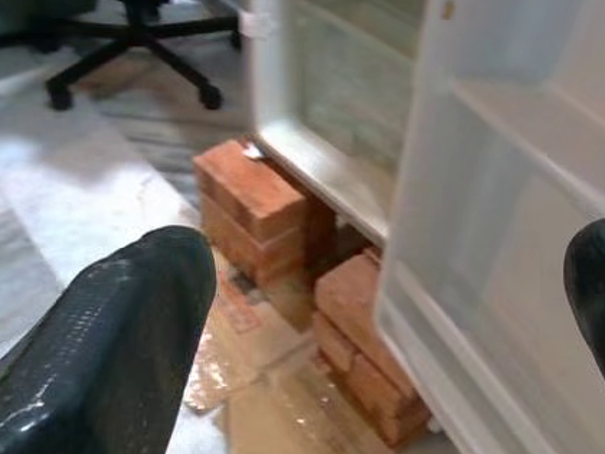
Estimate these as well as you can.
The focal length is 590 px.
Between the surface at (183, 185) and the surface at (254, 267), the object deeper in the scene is the surface at (183, 185).
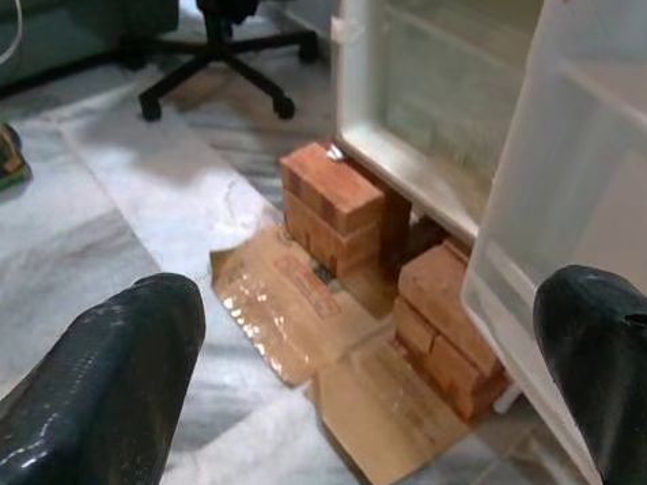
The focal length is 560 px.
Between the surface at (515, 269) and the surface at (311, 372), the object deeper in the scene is the surface at (311, 372).
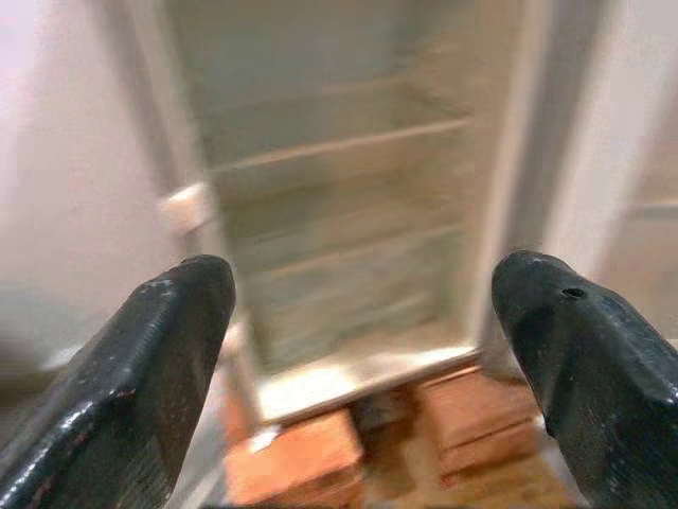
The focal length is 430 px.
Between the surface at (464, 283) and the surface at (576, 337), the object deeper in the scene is the surface at (464, 283).
